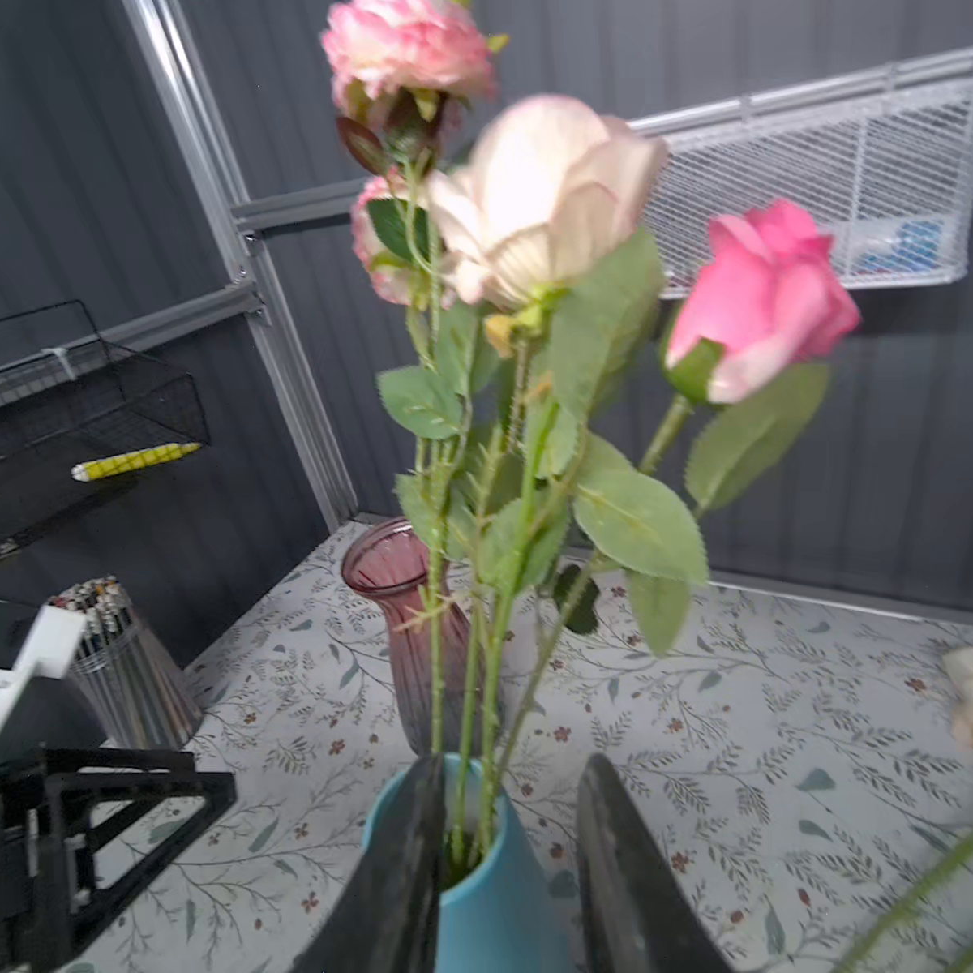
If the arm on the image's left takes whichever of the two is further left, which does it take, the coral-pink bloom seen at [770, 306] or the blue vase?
the blue vase
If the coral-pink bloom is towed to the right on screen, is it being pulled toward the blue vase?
no
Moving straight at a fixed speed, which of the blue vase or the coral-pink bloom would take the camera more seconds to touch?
the blue vase
